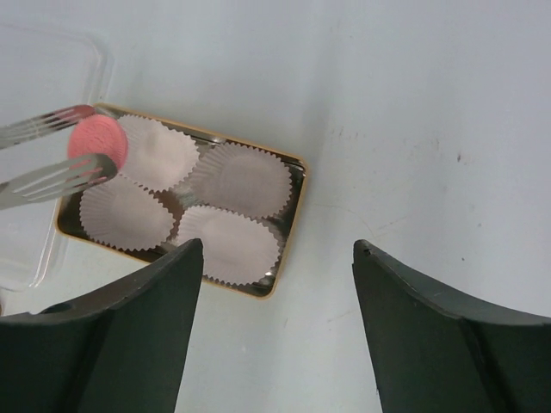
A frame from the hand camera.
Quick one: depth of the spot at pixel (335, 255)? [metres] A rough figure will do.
0.30
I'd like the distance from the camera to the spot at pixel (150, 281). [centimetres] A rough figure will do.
9
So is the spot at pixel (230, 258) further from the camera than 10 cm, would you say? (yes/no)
Yes.
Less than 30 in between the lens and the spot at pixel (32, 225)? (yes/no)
Yes.
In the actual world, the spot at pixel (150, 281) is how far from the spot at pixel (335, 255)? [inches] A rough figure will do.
9
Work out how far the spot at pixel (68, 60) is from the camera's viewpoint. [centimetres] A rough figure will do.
33
